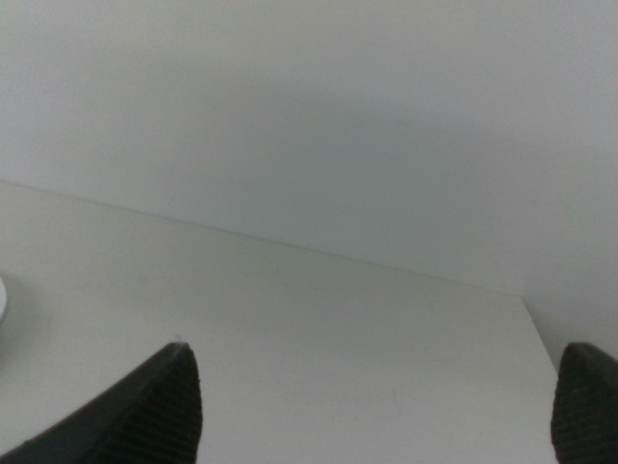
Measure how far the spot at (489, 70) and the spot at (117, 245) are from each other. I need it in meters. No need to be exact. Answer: 0.41 m
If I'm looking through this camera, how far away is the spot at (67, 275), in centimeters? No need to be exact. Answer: 51 cm
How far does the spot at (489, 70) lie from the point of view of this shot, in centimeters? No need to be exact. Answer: 58 cm
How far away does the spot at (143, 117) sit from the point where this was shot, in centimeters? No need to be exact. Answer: 64 cm
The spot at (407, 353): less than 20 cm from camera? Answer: no
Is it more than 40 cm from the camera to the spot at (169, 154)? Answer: yes
